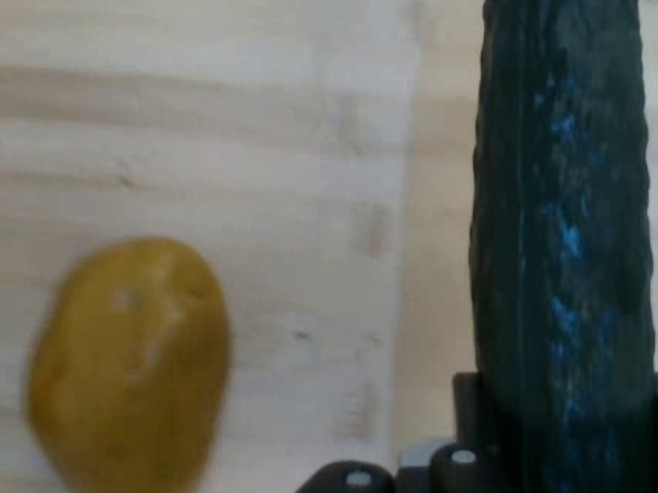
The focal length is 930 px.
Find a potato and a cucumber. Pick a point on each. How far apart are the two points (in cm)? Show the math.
Potato: pixel (128, 368), depth ≈ 29.5 cm
Cucumber: pixel (564, 233), depth ≈ 15.8 cm
Difference in the image plane ≈ 11.9 cm
Depth difference = 29.5 − 15.8 = 13.7 cm
Total distance = √(difference in the image plane² + depth difference²) = √(11.9² + 13.7²) = 18.1 cm
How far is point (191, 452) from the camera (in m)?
0.31
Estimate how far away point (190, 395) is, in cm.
30.6
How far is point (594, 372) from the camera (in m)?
0.15
